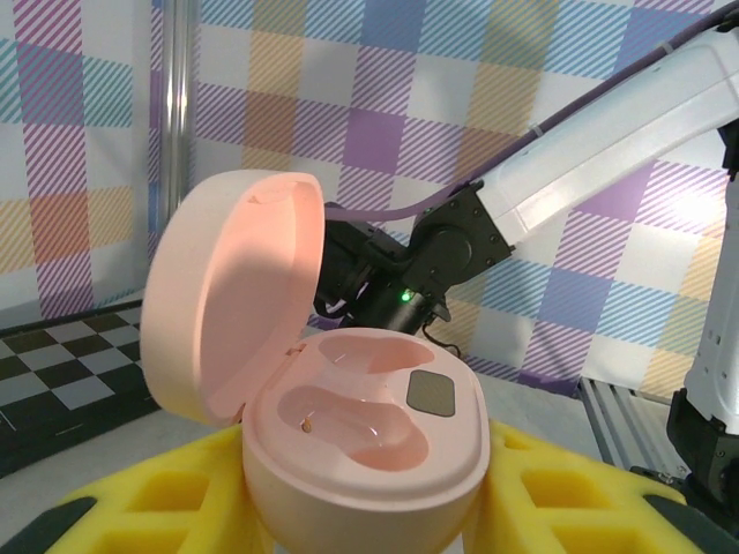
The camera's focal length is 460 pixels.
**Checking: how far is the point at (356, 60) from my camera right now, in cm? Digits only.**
67.7

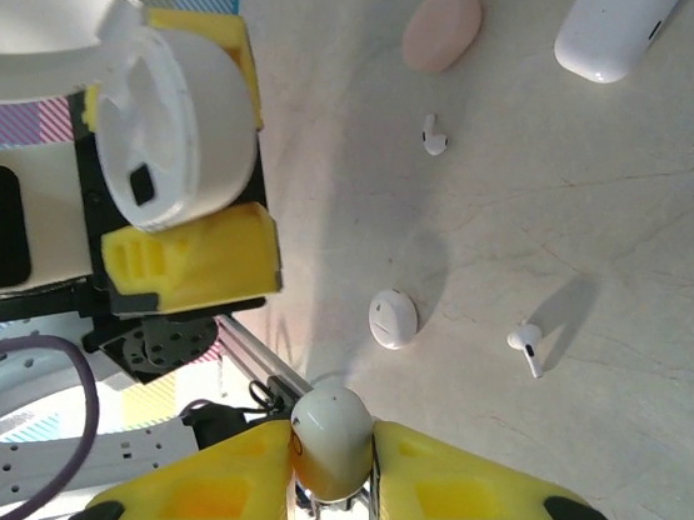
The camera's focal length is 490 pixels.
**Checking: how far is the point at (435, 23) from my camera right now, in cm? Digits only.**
33.1

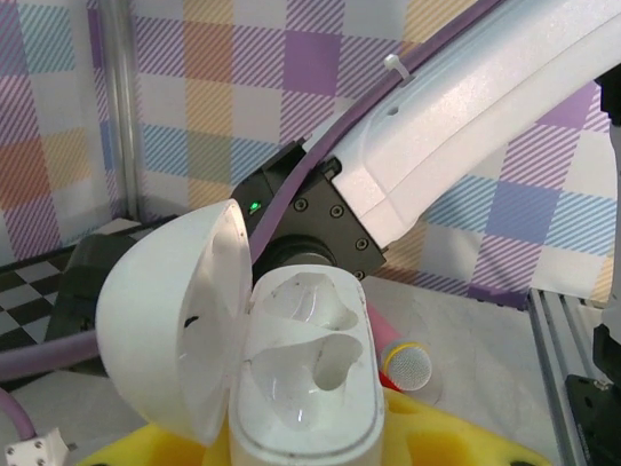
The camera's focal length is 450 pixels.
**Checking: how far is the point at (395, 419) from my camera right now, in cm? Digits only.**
7.0

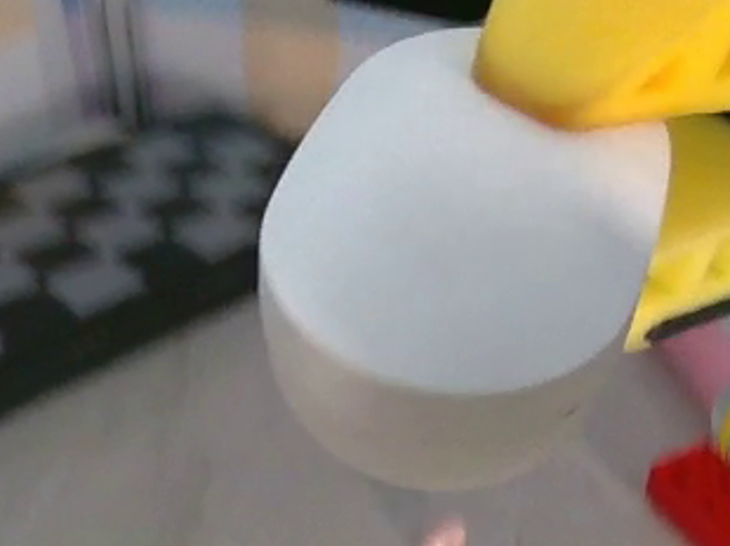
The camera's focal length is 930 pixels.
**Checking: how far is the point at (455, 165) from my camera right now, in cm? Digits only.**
9.7

